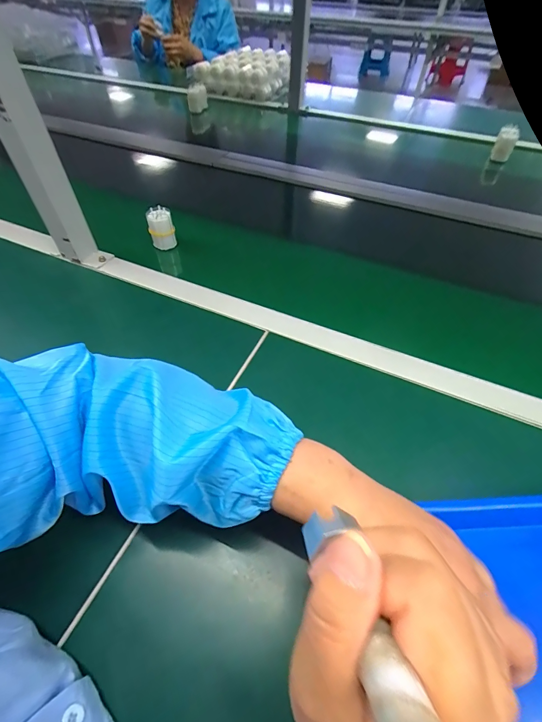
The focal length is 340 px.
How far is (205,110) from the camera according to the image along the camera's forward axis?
3.762 ft

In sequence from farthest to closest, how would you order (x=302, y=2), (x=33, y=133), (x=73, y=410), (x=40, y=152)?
1. (x=302, y=2)
2. (x=40, y=152)
3. (x=33, y=133)
4. (x=73, y=410)

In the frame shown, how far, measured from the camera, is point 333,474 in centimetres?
23.6

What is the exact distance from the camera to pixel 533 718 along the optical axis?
23.9cm

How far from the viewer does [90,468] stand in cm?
23.4

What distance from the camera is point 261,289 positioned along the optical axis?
0.866m

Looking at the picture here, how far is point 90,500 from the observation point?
10.94 inches

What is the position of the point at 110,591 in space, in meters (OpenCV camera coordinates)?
(-0.133, 0.190, 0.284)

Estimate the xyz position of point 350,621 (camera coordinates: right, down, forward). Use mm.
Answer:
(25, 83, 110)

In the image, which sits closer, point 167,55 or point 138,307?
point 138,307

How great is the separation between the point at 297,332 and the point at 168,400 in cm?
25.7

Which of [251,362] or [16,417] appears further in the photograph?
[251,362]

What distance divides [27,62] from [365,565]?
268.6 cm

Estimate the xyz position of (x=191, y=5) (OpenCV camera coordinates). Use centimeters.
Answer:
(-34.1, -152.0, 147.0)

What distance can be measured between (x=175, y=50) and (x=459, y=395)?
6.058 feet

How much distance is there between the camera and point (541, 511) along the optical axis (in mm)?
316

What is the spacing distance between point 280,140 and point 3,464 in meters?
1.294

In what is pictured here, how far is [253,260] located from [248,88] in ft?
2.491

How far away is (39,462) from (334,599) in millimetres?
206

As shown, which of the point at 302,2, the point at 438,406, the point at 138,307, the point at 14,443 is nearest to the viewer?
the point at 14,443

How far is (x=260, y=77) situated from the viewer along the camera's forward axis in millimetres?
1158

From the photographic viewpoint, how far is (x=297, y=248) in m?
0.841

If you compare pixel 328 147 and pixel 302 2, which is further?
pixel 328 147
